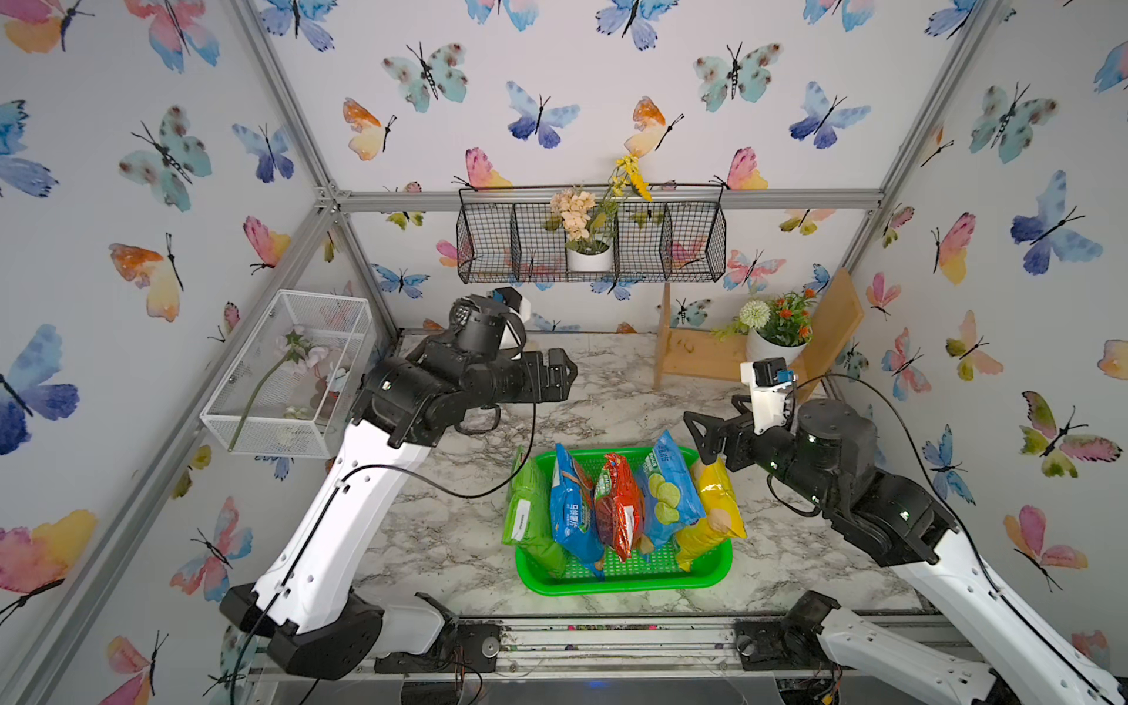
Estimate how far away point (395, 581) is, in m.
0.827
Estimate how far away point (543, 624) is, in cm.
78.4
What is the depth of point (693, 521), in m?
0.740
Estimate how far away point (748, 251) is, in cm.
107.8
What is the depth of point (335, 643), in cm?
39.4
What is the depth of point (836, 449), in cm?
45.0
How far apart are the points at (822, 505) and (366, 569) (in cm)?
79.6
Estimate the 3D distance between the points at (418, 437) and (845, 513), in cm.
43.0
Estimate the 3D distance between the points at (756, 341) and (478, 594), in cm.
76.3
